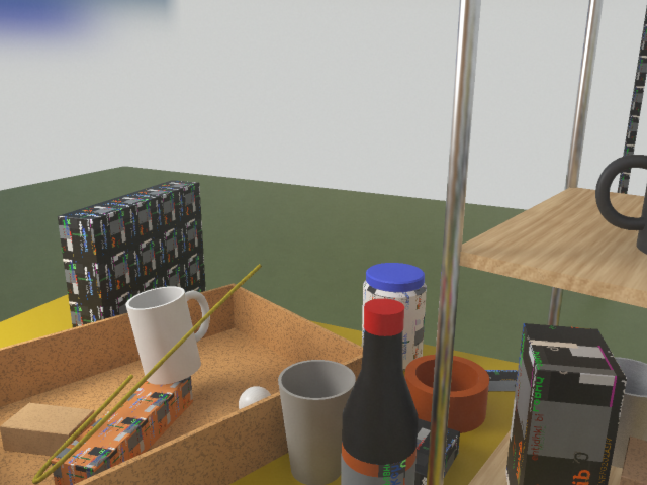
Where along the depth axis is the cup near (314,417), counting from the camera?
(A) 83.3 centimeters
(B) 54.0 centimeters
B
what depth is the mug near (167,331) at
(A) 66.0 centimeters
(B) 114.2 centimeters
A
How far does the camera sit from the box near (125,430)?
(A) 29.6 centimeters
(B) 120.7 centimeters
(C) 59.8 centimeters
C
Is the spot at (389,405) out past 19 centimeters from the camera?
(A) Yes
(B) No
A
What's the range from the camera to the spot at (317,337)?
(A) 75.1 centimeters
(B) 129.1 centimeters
A
